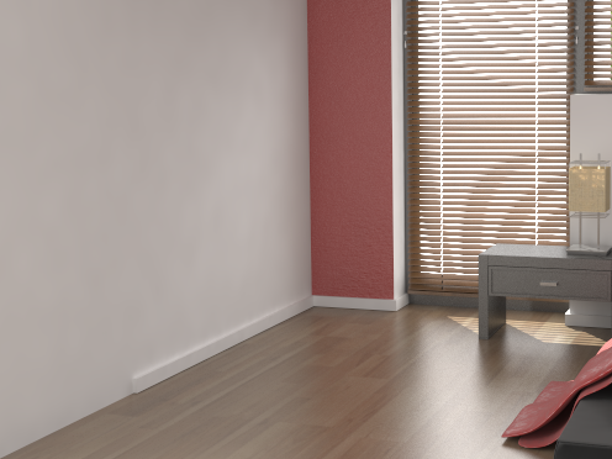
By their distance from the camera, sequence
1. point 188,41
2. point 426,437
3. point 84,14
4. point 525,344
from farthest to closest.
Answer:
point 525,344
point 188,41
point 84,14
point 426,437

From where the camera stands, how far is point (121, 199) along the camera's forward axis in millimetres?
4476

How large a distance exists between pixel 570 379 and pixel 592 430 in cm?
130

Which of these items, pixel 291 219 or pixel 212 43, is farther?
pixel 291 219

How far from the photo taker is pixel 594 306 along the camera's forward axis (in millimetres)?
5603

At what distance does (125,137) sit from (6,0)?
866 millimetres

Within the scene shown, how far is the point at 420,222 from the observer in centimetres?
620

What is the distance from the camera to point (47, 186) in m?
4.03

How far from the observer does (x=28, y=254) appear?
3.95m

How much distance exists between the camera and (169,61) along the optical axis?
478cm

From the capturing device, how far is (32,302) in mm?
3978

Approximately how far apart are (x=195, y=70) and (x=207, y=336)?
1238 millimetres

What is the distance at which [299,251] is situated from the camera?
6.15 m

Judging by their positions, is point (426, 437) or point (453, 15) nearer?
point (426, 437)

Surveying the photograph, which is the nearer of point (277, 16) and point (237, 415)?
point (237, 415)

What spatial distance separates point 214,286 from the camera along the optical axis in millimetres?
5233

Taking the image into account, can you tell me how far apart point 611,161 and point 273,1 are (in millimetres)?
1937

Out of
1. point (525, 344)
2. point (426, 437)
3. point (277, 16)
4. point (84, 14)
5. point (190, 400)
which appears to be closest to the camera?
point (426, 437)

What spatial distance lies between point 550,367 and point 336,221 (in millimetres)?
1783

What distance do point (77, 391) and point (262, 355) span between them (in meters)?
1.15

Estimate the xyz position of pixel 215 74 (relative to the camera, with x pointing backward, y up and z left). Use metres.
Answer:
(-5.16, 0.73, 0.43)

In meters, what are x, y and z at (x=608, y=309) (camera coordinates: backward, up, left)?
(-5.58, -0.41, -1.56)

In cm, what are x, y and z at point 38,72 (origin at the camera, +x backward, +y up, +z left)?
(-395, 56, 95)
